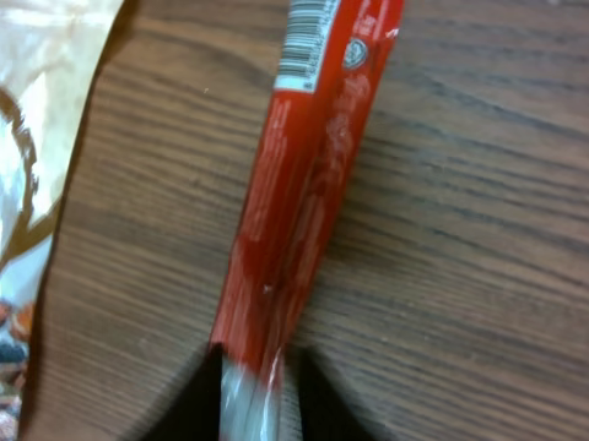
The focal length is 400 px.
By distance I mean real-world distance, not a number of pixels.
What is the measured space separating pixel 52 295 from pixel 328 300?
11.1 centimetres

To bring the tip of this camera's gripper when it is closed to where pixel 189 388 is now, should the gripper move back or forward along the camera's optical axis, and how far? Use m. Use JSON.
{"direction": "back", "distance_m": 0.027}

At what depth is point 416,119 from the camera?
0.128m

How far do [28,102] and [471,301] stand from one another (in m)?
0.162

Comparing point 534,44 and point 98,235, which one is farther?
point 98,235

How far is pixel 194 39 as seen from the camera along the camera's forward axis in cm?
13.5

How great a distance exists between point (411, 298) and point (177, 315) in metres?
0.084

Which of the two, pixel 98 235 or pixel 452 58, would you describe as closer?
pixel 452 58

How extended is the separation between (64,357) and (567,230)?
18.6 centimetres

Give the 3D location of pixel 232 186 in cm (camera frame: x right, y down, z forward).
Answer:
(-2.2, -1.2, 13.8)

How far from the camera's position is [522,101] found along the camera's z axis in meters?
0.123

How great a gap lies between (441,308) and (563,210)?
0.152ft

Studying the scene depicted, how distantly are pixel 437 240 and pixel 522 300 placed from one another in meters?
0.031

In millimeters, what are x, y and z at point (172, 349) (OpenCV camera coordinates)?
(-47, 49, 148)

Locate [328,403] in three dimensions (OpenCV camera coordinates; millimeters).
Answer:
(5, 30, 66)

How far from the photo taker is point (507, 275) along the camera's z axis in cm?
12.9

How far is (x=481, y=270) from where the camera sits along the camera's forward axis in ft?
0.426

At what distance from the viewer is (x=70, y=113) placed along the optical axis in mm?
137

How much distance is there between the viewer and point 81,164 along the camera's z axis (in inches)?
5.75

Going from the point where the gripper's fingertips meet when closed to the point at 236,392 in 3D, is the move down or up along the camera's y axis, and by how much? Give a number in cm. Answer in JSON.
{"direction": "down", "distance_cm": 1.8}

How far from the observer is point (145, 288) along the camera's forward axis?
0.484ft

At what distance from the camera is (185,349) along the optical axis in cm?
14.8

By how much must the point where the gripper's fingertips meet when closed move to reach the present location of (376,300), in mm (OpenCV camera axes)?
(34, -8, 41)

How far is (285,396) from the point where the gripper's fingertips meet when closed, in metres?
0.055
